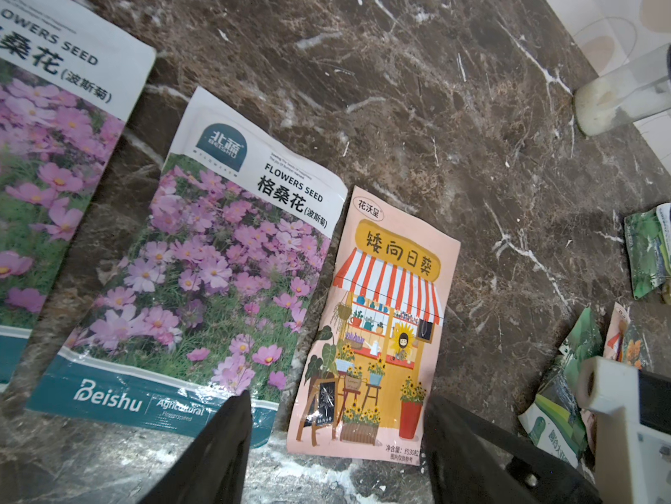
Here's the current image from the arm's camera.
If the image were rotated 90 degrees clockwise, would the white header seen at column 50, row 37 be below or above the pink-orange shopfront seed packet seen at column 366, row 384?
above
Would a hand coming straight in from the left edge of the frame pass the white header's horizontal position before reaching the pink-orange shopfront seed packet seen at column 366, row 384's?
yes
